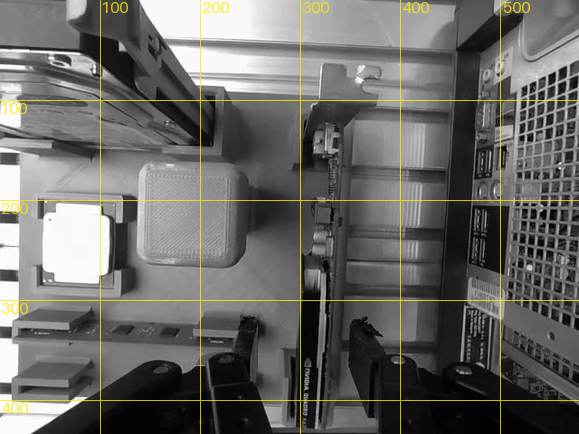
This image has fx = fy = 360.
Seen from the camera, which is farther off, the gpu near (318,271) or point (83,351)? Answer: point (83,351)
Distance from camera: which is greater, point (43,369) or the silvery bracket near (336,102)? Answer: point (43,369)
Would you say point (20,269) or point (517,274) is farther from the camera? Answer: point (20,269)
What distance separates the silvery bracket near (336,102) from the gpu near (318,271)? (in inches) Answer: 3.1 inches
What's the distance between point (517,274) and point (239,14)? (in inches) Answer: 9.1 inches
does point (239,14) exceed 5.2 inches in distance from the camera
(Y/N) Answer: Y
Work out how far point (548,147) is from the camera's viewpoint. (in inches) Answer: 6.4 inches
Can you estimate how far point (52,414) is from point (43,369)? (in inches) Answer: 1.8 inches
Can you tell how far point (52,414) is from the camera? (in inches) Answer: 9.8 inches
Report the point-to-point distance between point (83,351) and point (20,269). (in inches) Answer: 2.7 inches
